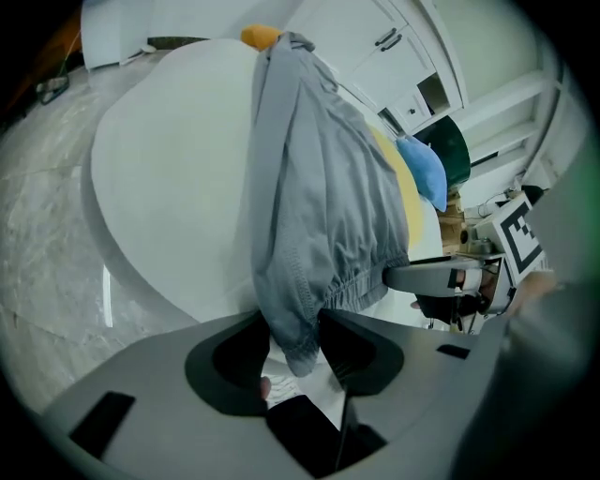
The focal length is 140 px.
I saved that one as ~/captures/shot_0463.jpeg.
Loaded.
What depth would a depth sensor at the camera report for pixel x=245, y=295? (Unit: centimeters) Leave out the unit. 9.0
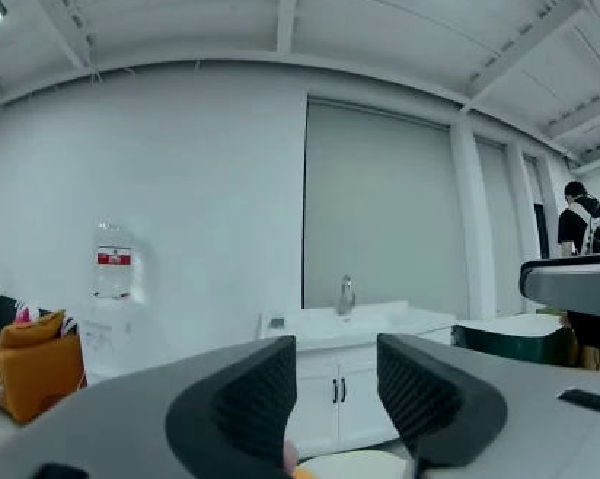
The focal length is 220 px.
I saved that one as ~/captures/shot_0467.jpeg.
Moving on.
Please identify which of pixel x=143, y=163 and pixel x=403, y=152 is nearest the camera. pixel x=143, y=163
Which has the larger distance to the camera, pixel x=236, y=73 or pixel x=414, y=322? pixel x=236, y=73
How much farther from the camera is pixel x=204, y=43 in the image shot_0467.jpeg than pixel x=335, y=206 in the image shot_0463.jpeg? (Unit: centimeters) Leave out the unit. 129.9
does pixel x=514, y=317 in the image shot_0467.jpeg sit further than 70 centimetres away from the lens yes
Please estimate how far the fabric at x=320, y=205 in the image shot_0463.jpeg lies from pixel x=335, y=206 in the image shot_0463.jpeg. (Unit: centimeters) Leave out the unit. 1.8
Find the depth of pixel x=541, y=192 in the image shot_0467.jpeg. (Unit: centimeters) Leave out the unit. 209.9
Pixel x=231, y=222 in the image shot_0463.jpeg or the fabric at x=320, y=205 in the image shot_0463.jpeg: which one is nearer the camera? pixel x=231, y=222 in the image shot_0463.jpeg
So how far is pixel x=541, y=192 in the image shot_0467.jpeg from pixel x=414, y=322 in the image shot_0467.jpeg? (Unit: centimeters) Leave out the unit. 346.3
